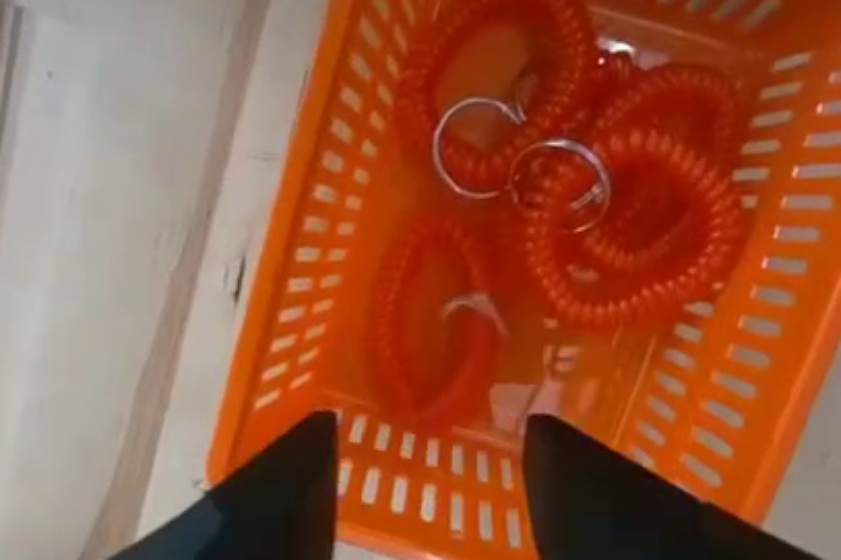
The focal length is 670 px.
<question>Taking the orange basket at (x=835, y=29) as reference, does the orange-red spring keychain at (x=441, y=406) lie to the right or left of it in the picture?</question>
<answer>left</answer>
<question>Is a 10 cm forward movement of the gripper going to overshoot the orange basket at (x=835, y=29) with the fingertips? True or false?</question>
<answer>true</answer>
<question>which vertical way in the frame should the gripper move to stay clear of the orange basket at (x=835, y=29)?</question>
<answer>down</answer>
